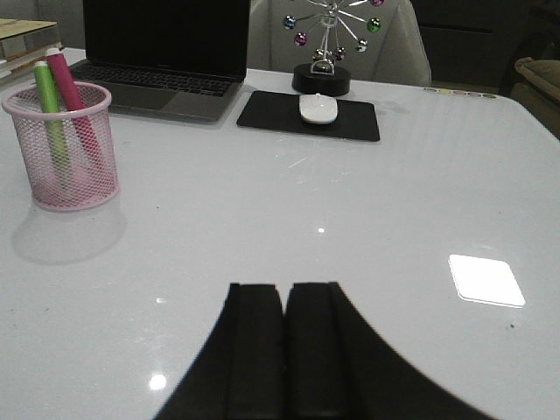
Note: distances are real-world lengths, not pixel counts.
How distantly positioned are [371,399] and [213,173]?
0.441 m

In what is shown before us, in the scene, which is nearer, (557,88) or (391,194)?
(391,194)

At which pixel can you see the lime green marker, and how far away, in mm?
(46,92), 406 mm

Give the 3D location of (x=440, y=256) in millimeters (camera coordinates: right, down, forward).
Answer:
(150, 52, 397)

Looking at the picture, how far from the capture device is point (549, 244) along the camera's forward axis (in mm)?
426

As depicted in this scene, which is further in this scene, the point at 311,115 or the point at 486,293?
the point at 311,115

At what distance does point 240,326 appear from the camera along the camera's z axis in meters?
0.096

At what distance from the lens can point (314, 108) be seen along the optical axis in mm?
640

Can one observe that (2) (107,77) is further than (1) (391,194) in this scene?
Yes

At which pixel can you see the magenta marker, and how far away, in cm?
(66, 83), 41.3 cm

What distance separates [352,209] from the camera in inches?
17.86

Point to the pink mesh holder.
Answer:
[64,149]

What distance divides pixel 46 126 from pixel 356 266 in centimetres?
28.9

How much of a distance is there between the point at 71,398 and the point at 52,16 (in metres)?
1.138

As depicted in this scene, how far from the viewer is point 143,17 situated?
30.08 inches

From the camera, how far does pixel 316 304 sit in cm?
10.5

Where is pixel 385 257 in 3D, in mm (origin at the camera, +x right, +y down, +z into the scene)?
(98, 52, 390)

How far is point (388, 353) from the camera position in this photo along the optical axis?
0.081 meters

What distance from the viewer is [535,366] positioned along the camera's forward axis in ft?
0.989

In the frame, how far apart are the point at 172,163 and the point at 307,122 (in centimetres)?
22.7
